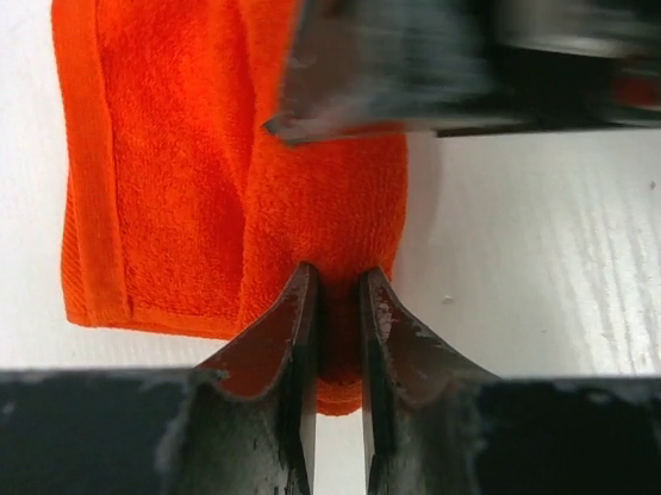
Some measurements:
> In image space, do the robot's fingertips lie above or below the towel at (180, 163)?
below
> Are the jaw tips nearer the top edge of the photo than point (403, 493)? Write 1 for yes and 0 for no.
1
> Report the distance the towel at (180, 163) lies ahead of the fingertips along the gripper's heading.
3.9 cm
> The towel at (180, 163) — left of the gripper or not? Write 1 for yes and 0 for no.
1
